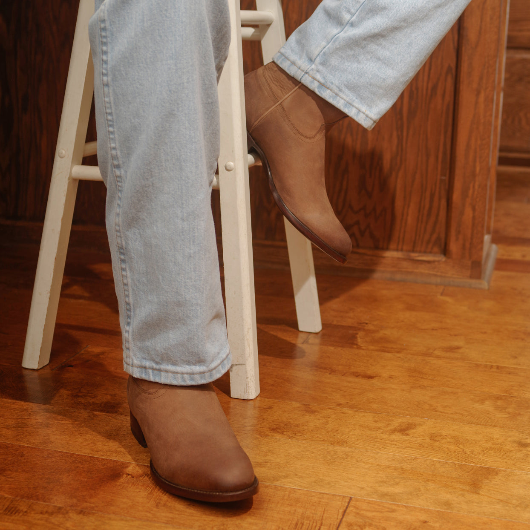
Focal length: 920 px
1. Would the stool leg at x=303, y=280 make it through a 9 cm-wide passage? Reply YES or NO.
YES
2. Pick the nearer of the tan leather cowboy boot at x=294, y=153 and the cuffed jean hem at x=177, y=375.
The cuffed jean hem
3. how far away is the stool leg at x=303, y=280 from the camera in this shot
Approximately 142.2 cm
